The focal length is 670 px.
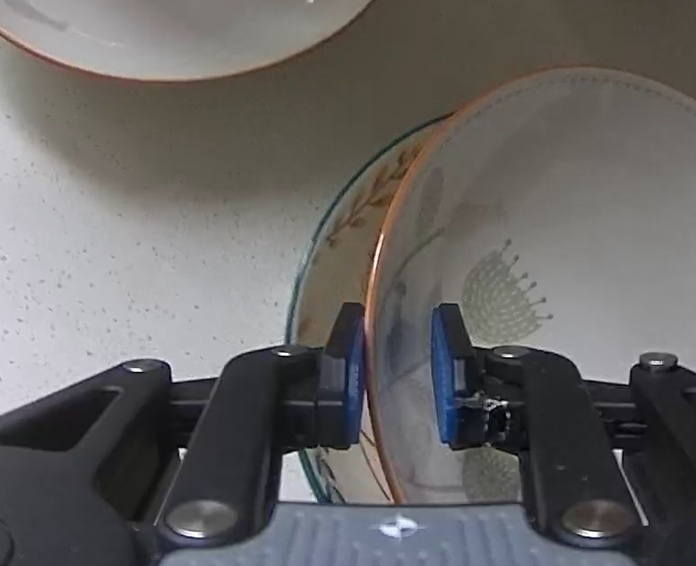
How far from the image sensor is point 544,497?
0.219 feet

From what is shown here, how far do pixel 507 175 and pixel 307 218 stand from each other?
73 mm

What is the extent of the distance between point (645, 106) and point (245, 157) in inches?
5.41

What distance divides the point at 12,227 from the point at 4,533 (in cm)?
17.0

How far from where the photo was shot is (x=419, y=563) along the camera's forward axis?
59 mm

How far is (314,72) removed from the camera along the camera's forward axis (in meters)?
0.248

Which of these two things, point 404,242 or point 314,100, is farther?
point 314,100

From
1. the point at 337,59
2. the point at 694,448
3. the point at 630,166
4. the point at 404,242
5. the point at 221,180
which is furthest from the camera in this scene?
the point at 337,59

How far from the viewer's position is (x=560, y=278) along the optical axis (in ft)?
0.684

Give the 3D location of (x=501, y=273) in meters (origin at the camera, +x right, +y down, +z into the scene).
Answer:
(0.046, -0.002, 0.200)

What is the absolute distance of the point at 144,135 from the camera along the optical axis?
224 mm

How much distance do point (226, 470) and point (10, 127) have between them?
18.7 centimetres

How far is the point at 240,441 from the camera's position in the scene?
0.081 m

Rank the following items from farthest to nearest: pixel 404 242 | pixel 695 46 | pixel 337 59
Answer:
pixel 695 46
pixel 337 59
pixel 404 242

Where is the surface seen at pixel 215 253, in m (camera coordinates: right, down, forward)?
(-0.044, -0.009, 0.222)

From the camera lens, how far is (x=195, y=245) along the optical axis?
0.221 metres

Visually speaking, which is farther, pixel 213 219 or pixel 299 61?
pixel 299 61

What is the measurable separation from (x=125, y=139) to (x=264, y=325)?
8.0 centimetres

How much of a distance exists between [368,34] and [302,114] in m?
0.048

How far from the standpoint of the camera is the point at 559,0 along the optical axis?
0.295 meters

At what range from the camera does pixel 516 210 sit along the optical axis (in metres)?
0.200

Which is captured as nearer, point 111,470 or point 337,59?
point 111,470

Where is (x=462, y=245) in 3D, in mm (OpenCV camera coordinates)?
(33, -10, 191)
